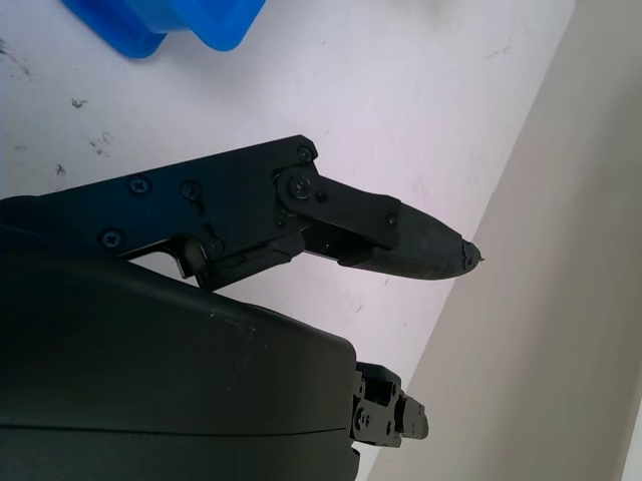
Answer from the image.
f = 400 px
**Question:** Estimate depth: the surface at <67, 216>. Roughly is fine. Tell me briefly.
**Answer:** Maybe 62 millimetres.

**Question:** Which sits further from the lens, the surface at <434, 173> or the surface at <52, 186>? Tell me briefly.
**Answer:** The surface at <434, 173> is more distant.

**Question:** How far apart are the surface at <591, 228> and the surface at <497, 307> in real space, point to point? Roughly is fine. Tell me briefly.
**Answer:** Roughly 178 millimetres in a straight line.

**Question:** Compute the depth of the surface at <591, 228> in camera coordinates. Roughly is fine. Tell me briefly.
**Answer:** It's roughly 564 millimetres from the lens.

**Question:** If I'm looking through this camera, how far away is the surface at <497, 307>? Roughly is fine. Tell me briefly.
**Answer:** 561 millimetres.

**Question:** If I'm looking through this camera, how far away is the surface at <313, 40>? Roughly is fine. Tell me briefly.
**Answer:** The depth is 275 millimetres.

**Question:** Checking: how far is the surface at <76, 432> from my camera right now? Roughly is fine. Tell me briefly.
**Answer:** 49 millimetres.

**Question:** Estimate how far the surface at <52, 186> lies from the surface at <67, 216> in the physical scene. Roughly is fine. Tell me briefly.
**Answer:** About 135 millimetres, straight-line.

